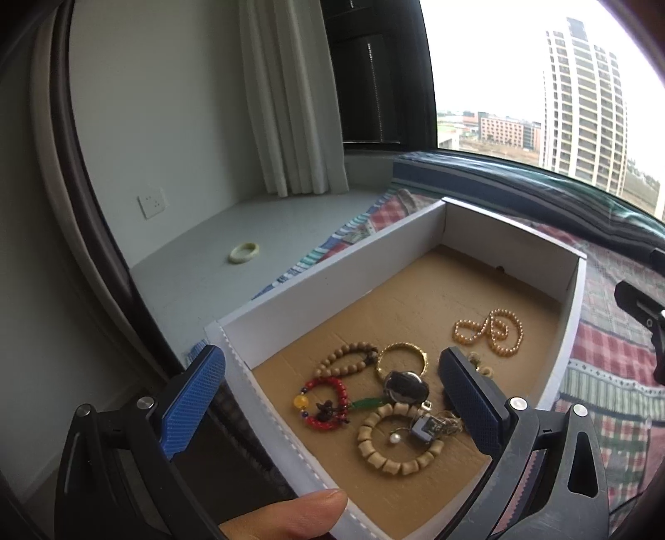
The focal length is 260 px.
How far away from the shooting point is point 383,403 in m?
0.26

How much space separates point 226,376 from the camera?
0.687 feet

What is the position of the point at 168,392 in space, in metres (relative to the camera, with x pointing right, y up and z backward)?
(-0.057, -0.041, -0.070)

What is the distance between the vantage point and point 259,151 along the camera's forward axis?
848mm

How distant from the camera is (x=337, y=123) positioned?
2.339 ft

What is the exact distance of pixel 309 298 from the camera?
0.34 meters

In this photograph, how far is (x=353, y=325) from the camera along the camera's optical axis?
1.199ft

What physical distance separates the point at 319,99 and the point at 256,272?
22.84 inches

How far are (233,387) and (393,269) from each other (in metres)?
0.32

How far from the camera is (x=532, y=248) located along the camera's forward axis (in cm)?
33.5

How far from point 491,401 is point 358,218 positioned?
24.76 inches

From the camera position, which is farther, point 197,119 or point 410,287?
point 197,119

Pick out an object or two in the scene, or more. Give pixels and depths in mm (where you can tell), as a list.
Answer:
- wall socket (152, 202): 688 mm
- white curtain (287, 96): 672 mm
- wooden bead bracelet (347, 358)
- grey window ledge (233, 224)
- gold bangle (402, 360)
- pale green bangle (244, 251)

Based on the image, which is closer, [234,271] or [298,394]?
[298,394]

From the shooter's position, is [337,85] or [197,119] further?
[337,85]

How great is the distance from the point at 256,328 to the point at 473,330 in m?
0.29

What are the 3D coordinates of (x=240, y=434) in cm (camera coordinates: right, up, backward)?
(-10.7, -18.8, -24.8)

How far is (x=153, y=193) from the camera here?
0.68 meters
